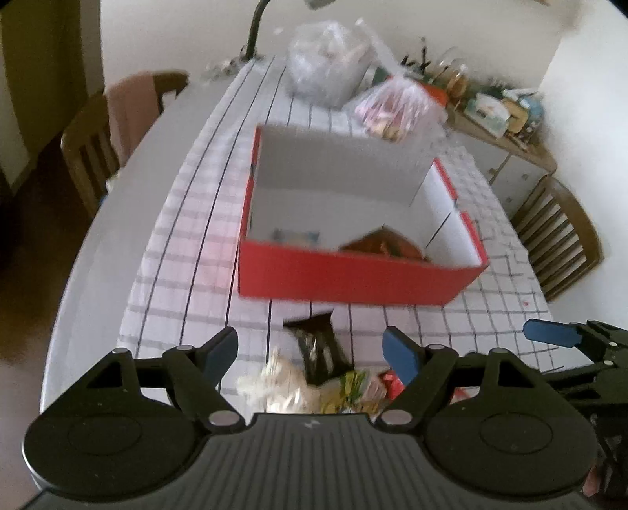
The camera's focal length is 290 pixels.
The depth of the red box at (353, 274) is 28.7 centimetres.
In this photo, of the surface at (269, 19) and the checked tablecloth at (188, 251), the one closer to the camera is the checked tablecloth at (188, 251).
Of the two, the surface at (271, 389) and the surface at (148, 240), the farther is the surface at (148, 240).
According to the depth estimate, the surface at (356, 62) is 59.3 centimetres from the camera.
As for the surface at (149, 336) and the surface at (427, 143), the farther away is the surface at (427, 143).
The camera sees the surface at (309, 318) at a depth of 30.2 centimetres.
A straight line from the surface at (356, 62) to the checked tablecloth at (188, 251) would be 59.3 centimetres long.
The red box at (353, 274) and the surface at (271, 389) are 13.5 centimetres apart.
